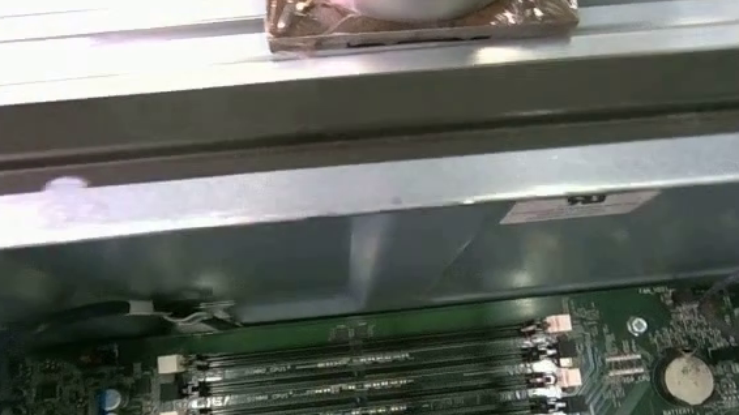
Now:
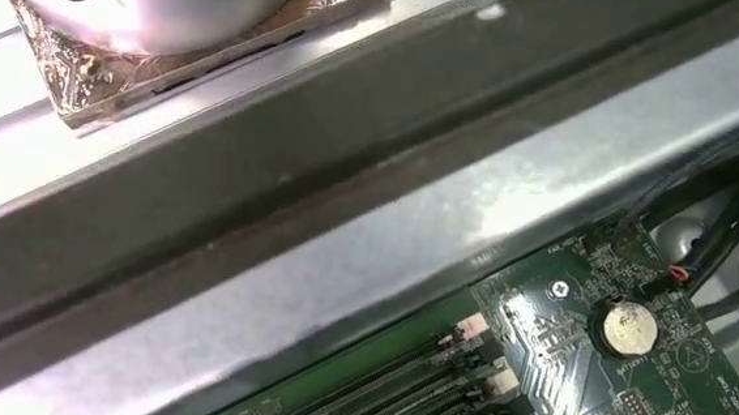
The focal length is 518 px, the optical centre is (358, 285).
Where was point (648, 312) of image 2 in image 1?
[709, 372]
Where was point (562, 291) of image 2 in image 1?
[639, 328]
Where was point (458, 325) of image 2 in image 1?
[547, 319]
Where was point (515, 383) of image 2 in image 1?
[578, 382]
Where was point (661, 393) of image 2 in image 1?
out of view
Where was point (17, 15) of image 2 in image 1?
out of view
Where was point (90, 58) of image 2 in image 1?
out of view
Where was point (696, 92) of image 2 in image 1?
out of view
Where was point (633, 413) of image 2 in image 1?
out of view
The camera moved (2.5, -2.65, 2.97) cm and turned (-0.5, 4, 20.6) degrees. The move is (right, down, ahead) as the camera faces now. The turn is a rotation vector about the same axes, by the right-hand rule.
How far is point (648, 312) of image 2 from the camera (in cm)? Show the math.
Same point in image 1: (709, 372)
Lens distortion: small
Without the rotation = (709, 372) rotated by (0.5, -4, -20.6) degrees = (666, 247)
Disparity in y = 247 − 312 = -65 px
Pixels from centre = 247 − 285 = -38 px
Depth = (focal length × move down − pixels from centre × move ahead) ÷ disparity = (518 × (-2.65) − (-38) × 2.97) ÷ (-65) = (-1372.7 − (-112.86)) ÷ (-65) = -1259.84 ÷ (-65) = 19.4 cm
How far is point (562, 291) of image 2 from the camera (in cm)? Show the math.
Same point in image 1: (639, 328)
Lens distortion: small
Without the rotation = (639, 328) rotated by (0.5, -4, -20.6) degrees = (591, 230)
Disparity in y = 230 − 291 = -61 px
Pixels from centre = 230 − 285 = -55 px
Depth = (focal length × move down − pixels from centre × move ahead) ÷ disparity = (518 × (-2.65) − (-55) × 2.97) ÷ (-61) = (-1372.7 − (-163.35)) ÷ (-61) = -1209.35 ÷ (-61) = 19.8 cm
